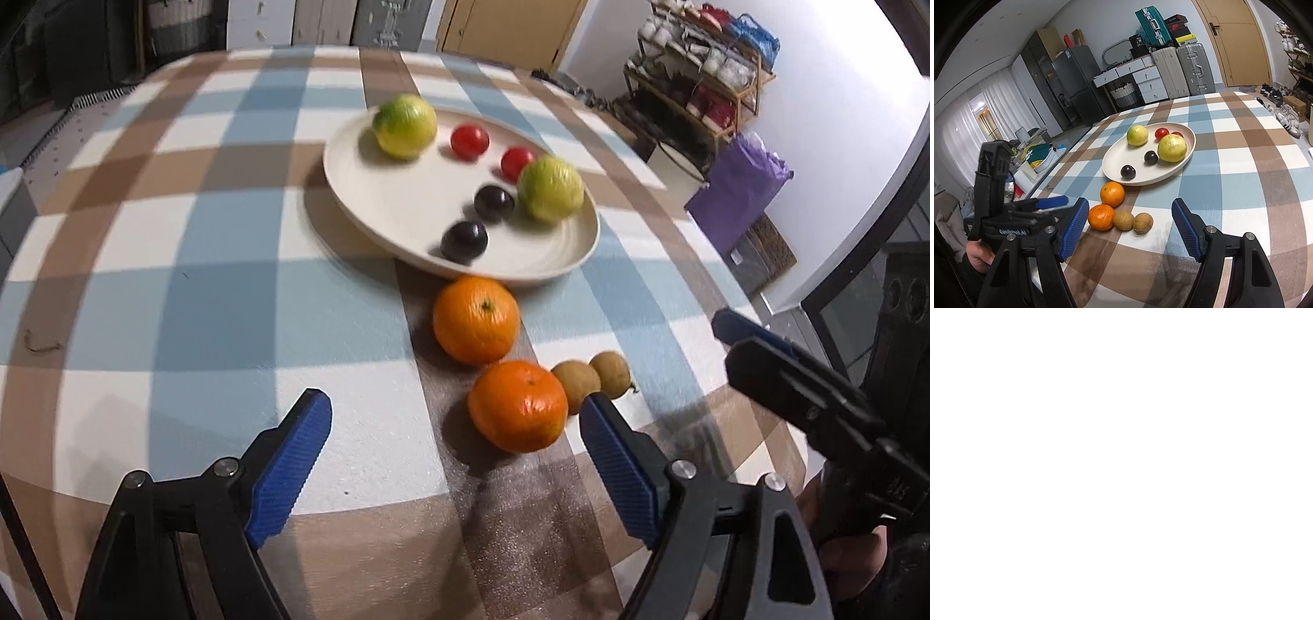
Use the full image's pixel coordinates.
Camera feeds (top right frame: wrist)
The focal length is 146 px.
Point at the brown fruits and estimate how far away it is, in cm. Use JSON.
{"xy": [1142, 223], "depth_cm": 16.5}
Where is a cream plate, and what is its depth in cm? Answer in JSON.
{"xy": [1116, 156], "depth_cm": 34.2}
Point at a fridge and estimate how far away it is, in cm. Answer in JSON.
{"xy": [1074, 82], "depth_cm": 199.0}
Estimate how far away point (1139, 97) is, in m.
2.025
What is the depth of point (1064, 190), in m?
0.341
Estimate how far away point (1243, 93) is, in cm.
37.4
